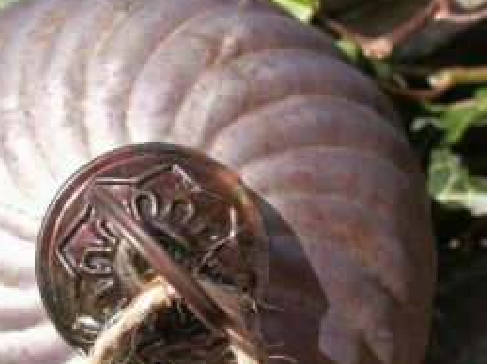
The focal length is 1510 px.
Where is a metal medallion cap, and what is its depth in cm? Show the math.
Position in the image: (125, 267)
Edge pixels: (41, 296), (254, 201)
Size in the image = sqrt((254 - 41)^2 + (296 - 201)^2) = 233 px
Real size ≈ 3.7 cm
Distance from the camera = focal length * real size / size in the image = 1510 * 3.7 / 233 = 24.0 cm
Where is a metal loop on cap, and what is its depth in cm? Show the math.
Position in the image: (160, 259)
Edge pixels: (90, 187), (226, 335)
Size in the image = sqrt((226 - 90)^2 + (335 - 187)^2) = 201 px
Real size ≈ 3.0 cm
Distance from the camera = focal length * real size / size in the image = 1510 * 3.0 / 201 = 22.5 cm
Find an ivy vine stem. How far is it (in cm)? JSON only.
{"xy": [437, 0], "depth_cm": 33.9}
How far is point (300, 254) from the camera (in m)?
0.251
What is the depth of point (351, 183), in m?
0.258
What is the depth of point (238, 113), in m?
0.254
